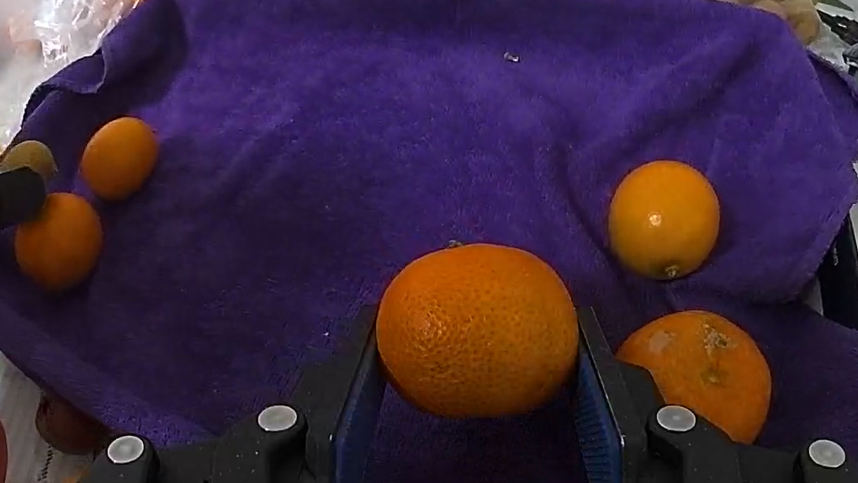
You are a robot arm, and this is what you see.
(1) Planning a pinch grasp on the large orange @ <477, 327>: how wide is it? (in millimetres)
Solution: ~40 mm
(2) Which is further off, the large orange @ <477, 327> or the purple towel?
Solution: the purple towel
